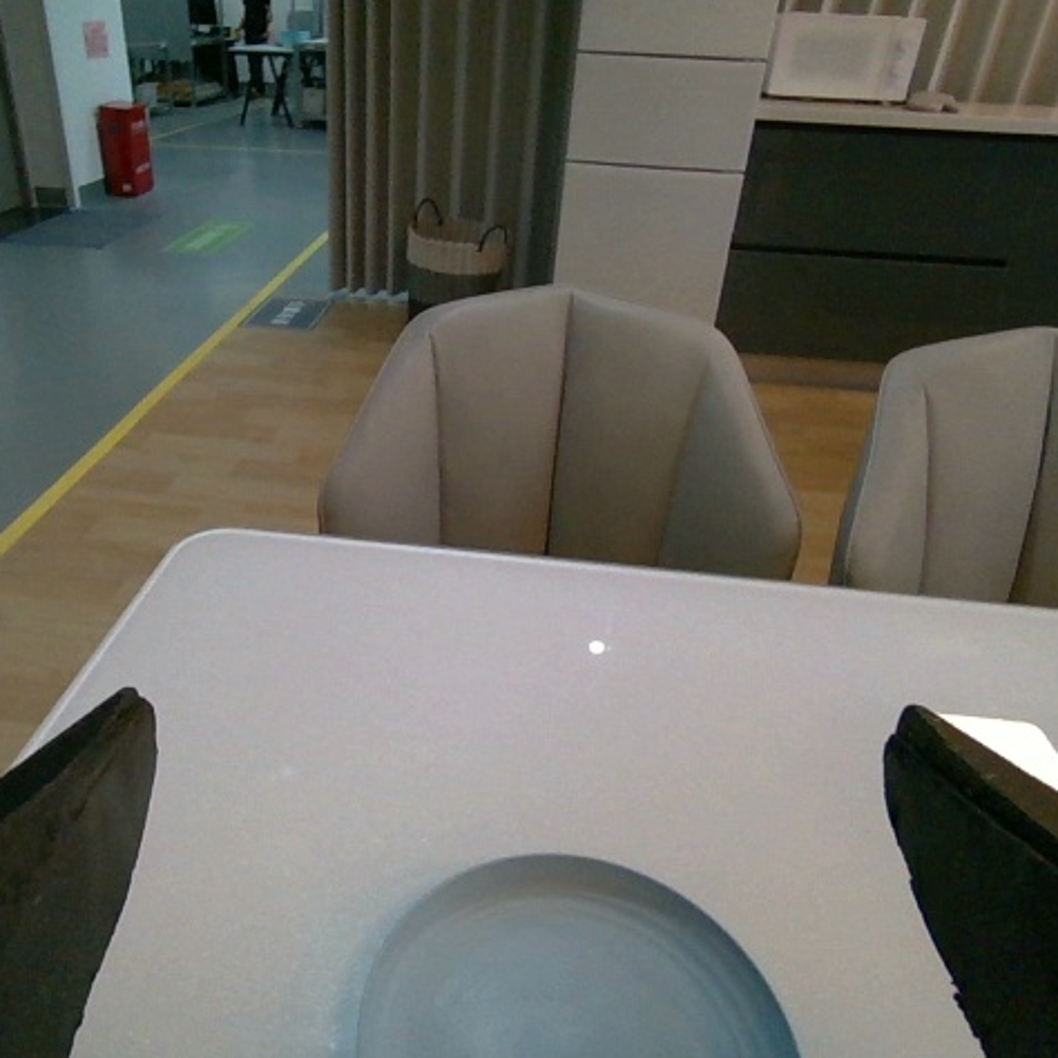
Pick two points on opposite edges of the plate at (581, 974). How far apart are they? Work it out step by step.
True size ≈ 18.3 cm
Opposite edges: (376, 958), (748, 958)
Size in pixels = 748 − 376 = 372 px
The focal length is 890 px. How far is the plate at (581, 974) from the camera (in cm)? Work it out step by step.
Distance = focal length × true size / size in pixels = 890 × 18.3 / 372 = 43.8 cm
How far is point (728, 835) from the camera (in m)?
0.530
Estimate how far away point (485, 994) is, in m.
0.430
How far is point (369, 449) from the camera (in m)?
0.899
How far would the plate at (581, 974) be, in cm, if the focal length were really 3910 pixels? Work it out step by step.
Distance = focal length × true size / size in pixels = 3910 × 18.3 / 372 = 192.3 cm
